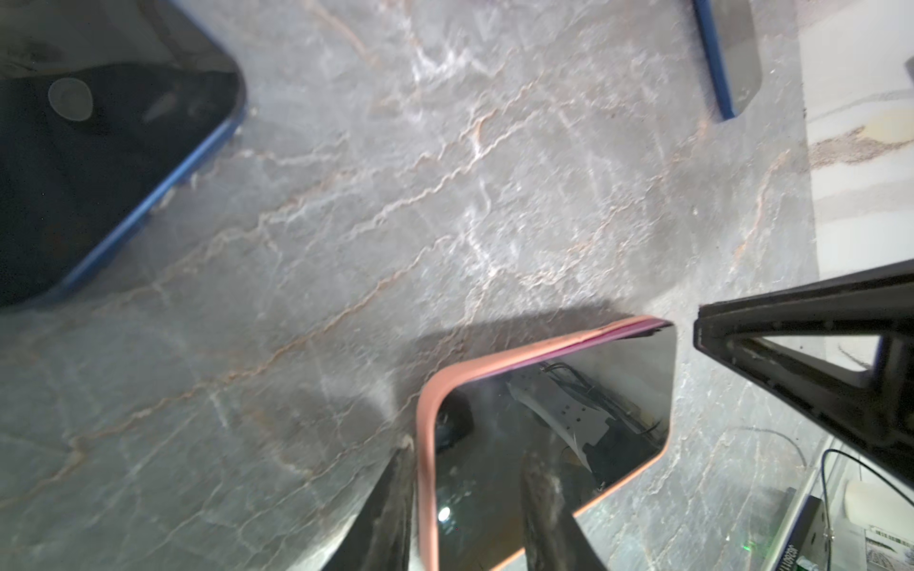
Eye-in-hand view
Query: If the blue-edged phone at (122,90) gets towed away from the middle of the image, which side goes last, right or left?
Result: Right
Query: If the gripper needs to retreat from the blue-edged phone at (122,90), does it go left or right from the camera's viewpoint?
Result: Right
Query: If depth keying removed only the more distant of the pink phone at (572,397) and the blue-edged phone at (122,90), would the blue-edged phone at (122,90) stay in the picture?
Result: Yes
